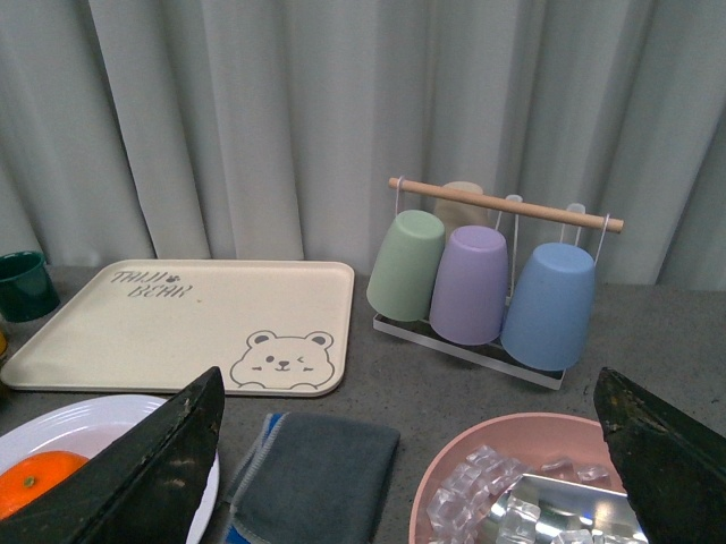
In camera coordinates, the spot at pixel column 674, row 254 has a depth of 65.2 cm.
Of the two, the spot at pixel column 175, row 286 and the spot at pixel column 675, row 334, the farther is the spot at pixel column 175, row 286.
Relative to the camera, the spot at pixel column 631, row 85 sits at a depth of 56.1 cm.
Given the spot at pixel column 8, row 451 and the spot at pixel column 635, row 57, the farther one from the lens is the spot at pixel column 635, row 57.
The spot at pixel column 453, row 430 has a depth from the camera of 43.3 cm.
